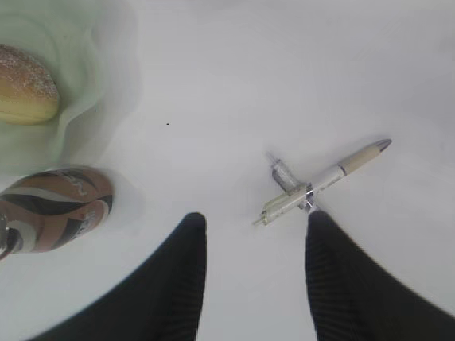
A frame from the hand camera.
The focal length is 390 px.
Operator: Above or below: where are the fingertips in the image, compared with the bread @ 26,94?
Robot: Below.
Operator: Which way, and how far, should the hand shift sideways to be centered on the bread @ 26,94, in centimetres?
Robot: 17.8 cm to the left.
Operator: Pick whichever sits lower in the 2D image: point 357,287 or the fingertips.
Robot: Point 357,287.
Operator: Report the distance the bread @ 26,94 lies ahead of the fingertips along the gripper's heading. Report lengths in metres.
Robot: ~0.199 m.
